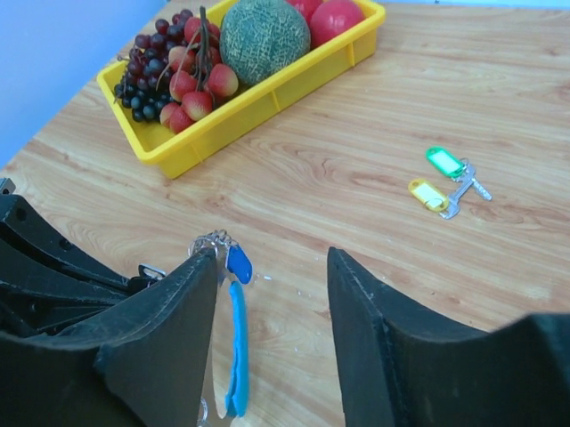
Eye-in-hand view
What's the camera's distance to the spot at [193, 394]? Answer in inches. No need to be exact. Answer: Around 4 in.
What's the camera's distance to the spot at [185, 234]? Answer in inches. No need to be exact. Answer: Around 18 in.
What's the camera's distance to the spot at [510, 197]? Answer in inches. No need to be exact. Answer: Around 15 in.
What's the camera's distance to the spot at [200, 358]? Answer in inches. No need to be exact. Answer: Around 5 in.
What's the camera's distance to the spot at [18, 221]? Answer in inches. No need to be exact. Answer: Around 8 in.
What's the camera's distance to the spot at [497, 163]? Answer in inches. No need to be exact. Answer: Around 16 in.
